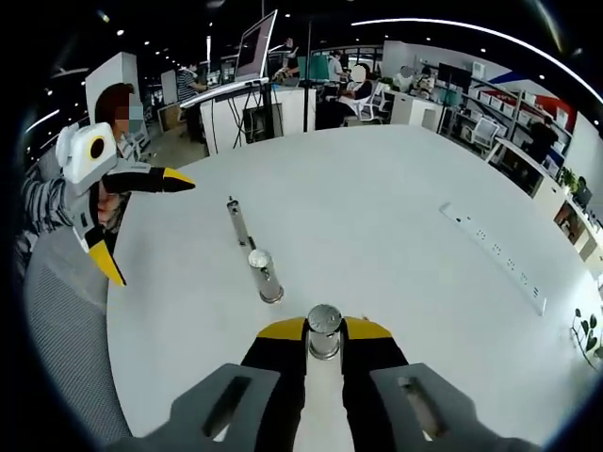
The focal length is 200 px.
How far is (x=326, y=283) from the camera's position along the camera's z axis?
211mm

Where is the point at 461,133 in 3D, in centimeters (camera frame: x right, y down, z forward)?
(312.0, -205.9, 297.9)

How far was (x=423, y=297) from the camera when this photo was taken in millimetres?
196

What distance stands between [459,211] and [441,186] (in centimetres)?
8.4

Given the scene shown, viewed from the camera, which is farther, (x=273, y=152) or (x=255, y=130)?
(x=255, y=130)

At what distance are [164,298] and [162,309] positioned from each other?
0.014 meters

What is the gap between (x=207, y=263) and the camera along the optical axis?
0.224 metres

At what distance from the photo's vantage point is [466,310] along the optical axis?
0.578 ft

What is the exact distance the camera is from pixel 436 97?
9.235ft

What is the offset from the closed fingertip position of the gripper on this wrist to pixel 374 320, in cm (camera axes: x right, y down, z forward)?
(5.7, 2.9, 5.4)

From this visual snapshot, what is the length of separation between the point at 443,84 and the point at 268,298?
4699mm

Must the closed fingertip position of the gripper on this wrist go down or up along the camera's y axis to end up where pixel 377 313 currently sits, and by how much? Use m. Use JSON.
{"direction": "down", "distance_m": 0.023}

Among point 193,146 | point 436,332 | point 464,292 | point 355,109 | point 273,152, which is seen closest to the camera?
point 436,332

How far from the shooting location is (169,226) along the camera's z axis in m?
0.268

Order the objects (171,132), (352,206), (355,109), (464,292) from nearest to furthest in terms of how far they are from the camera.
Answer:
(464,292), (352,206), (355,109), (171,132)

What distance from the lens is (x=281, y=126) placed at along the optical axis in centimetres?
186.2

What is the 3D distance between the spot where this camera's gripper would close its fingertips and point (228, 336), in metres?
0.104

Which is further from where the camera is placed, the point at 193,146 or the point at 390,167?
the point at 193,146

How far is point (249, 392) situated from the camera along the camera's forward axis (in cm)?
4.3

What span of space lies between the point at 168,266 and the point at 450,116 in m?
4.998

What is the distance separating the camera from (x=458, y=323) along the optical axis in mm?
166

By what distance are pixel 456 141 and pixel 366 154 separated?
4.385 m

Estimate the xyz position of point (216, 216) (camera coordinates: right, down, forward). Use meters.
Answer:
(-0.152, -0.023, 0.285)

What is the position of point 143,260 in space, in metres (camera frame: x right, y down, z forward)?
(-0.255, 0.045, 0.217)

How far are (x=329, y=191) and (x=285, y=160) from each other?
14.9cm

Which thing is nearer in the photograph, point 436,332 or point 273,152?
point 436,332

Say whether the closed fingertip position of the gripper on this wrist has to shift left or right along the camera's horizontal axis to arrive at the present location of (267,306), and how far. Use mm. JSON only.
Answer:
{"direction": "left", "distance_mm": 51}
